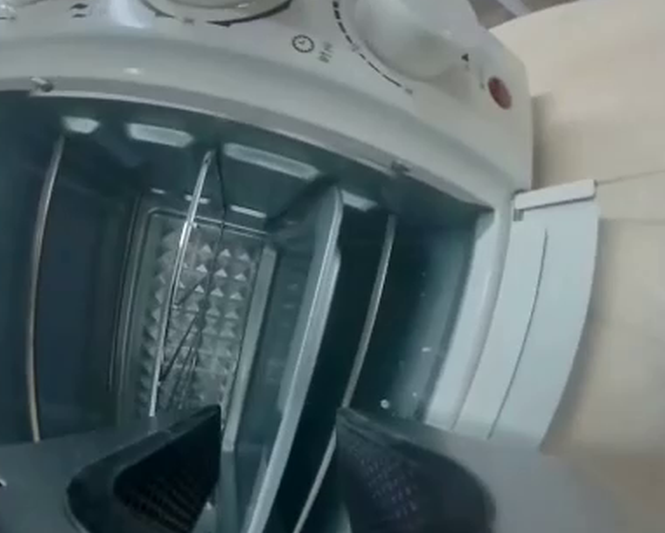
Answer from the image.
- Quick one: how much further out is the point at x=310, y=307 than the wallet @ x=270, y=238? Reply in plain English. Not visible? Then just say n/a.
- n/a
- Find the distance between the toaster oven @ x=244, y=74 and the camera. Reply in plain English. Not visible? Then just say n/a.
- Roughly 60 mm from the viewpoint.
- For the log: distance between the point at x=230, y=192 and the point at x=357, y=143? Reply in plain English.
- Best guess: 109 mm.
